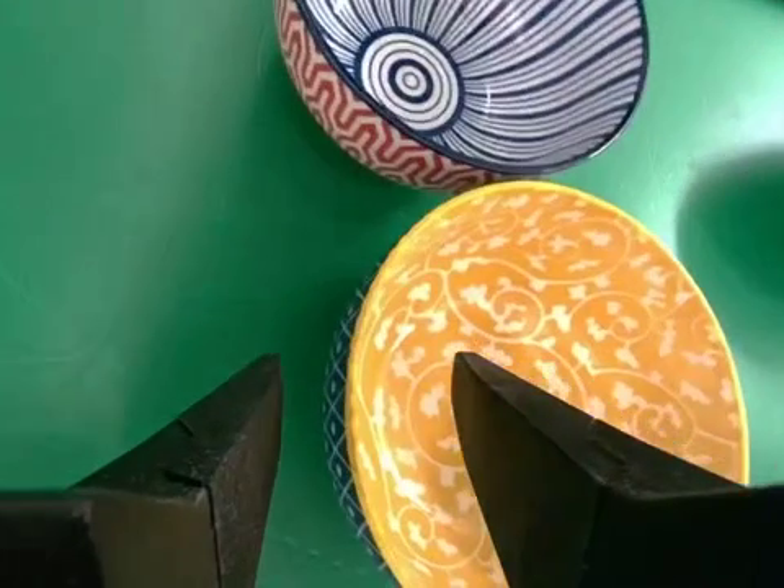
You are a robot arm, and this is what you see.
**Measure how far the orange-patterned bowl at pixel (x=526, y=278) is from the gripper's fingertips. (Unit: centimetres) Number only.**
7

